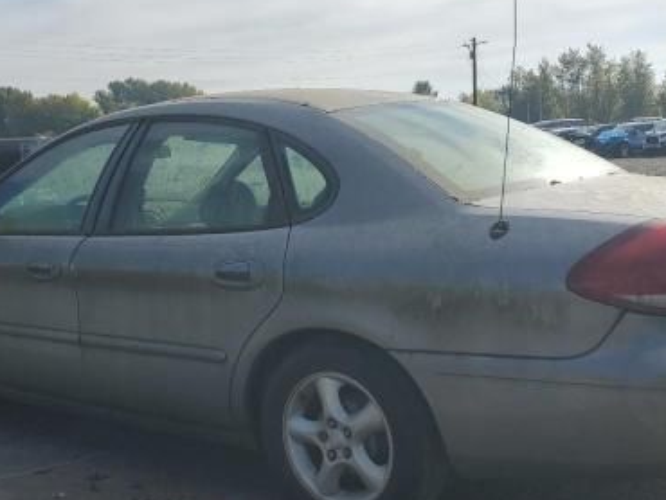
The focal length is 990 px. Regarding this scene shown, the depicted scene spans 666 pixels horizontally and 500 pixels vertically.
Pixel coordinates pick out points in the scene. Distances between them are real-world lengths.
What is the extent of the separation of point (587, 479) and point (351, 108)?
1.76 m

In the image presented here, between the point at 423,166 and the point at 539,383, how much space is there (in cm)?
95

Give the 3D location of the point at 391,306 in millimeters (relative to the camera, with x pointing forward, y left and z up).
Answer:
(3295, -196, -190)

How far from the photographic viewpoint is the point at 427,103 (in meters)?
4.40

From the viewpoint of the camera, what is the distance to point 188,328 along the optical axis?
3.89 metres

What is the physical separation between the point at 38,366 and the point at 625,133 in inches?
1820

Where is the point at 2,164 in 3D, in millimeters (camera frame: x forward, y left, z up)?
(40510, 13231, 3394)

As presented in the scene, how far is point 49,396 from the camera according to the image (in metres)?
4.56

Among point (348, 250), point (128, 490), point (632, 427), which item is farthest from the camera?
point (128, 490)

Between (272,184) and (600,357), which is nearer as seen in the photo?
(600,357)

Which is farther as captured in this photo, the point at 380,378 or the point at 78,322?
the point at 78,322

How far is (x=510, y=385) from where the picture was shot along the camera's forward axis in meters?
3.04

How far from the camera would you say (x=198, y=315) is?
385cm

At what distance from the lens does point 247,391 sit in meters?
3.73

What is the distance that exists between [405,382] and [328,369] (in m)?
0.30

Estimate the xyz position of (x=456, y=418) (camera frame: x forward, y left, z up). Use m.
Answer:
(3.16, -0.40, -0.54)

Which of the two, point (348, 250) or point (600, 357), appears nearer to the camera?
point (600, 357)

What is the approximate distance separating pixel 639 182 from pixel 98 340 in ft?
7.61

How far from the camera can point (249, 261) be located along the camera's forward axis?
370 cm

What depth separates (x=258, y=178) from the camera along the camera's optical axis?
12.6 feet

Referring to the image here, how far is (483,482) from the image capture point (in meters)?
4.06

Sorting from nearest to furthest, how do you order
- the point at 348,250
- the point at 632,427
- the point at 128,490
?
the point at 632,427 < the point at 348,250 < the point at 128,490

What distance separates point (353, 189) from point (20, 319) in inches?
76.2
